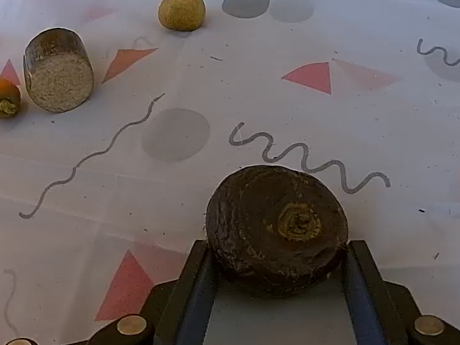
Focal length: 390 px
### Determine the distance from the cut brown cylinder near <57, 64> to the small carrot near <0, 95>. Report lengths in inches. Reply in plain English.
The distance is about 1.5 inches.

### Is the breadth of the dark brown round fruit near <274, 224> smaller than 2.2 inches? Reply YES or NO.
YES

